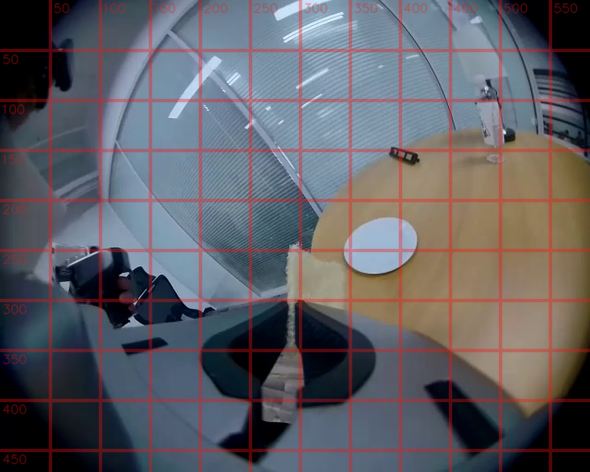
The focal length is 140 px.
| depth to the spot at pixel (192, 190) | 875 mm |
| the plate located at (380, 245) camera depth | 256 mm |
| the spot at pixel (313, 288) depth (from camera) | 124 mm |
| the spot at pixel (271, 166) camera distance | 759 mm |
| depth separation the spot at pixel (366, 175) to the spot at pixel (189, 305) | 1131 mm |
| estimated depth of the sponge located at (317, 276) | 128 mm |
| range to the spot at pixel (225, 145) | 697 mm |
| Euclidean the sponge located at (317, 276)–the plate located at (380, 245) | 200 mm |
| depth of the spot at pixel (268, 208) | 911 mm |
